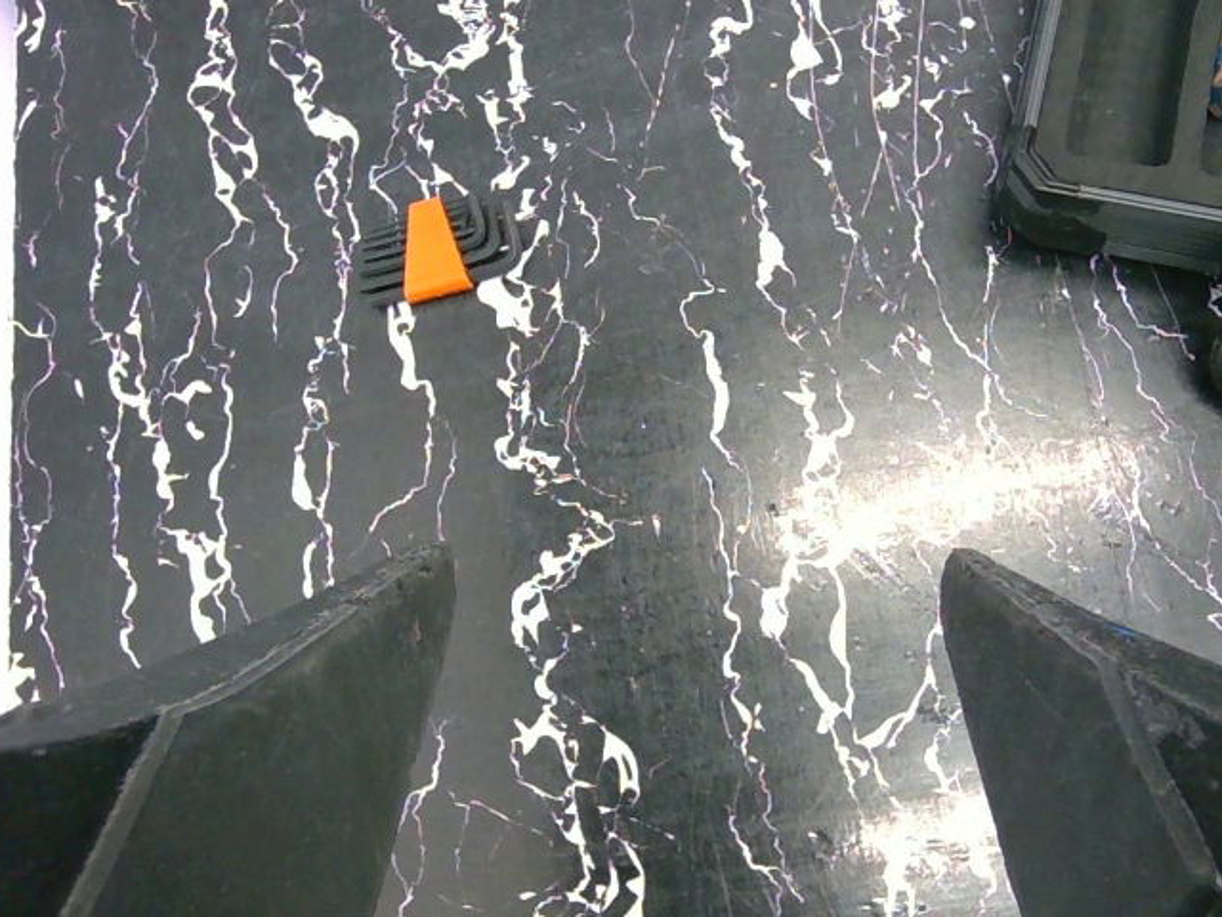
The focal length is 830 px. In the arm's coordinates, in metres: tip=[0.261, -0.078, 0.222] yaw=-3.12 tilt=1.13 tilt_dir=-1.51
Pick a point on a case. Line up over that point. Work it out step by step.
Case: at (1146, 182)
Where the gripper would land: (744, 627)
Offset right in the picture: about 0.162 m
Offset up in the picture: about 0.166 m
Picture right, in the arm's axes = (cos(yaw), sin(yaw)) = (cos(-3.12), sin(-3.12)) = (-1.000, -0.022)
Picture up, in the arm's axes = (-sin(yaw), cos(yaw)) = (0.022, -1.000)
Move = offset right * picture right + offset up * picture up = 0.162 * (-1.000, -0.022) + 0.166 * (0.022, -1.000) = (-0.158, -0.170) m
Target = tip + move = (0.261, -0.078) + (-0.158, -0.170) = (0.103, -0.248) m
Length of the move = sqrt((-0.158)^2 + (-0.170)^2) = 0.232 m
Lined up before moving (within 0.02 m)? 0.232 >= 0.02, so no
